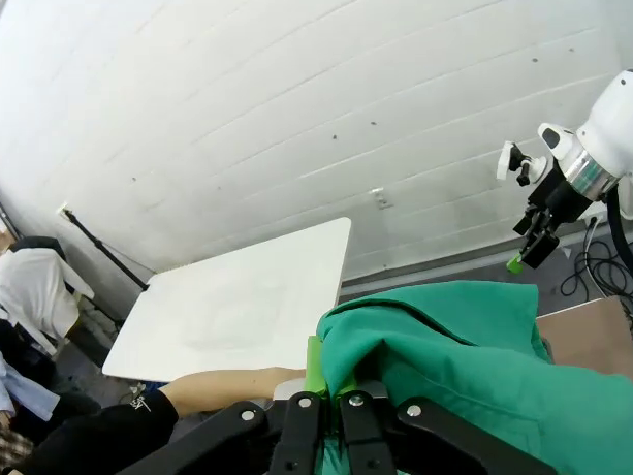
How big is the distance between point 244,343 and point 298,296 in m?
0.22

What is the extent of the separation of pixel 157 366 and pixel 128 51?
132.0 centimetres

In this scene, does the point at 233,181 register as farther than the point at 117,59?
Yes

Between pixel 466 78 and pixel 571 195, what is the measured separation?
3.340ft

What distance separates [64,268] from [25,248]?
0.38 meters

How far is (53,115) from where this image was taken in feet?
5.52

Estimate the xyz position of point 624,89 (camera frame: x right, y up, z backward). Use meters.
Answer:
(0.348, 0.168, -0.293)

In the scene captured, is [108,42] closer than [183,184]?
Yes

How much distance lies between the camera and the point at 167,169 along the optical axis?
6.076 feet

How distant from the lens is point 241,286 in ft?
4.23

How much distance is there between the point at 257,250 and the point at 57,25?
1.49m

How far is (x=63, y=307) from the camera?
2.36 meters

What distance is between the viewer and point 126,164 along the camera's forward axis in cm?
187.0

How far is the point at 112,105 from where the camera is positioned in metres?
1.59

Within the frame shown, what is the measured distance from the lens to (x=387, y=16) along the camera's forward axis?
44.60 inches

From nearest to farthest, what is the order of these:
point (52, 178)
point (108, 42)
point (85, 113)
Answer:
1. point (108, 42)
2. point (85, 113)
3. point (52, 178)

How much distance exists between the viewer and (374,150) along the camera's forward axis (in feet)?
5.11

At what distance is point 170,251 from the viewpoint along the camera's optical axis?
7.852ft

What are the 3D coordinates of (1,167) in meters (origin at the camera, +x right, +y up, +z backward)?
(-2.434, 0.540, -2.112)

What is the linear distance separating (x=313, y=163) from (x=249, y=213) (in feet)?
1.68

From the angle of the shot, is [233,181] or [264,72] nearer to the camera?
[264,72]

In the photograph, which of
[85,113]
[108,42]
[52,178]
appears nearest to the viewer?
[108,42]

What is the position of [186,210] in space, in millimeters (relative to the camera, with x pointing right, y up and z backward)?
(-745, 157, -2057)
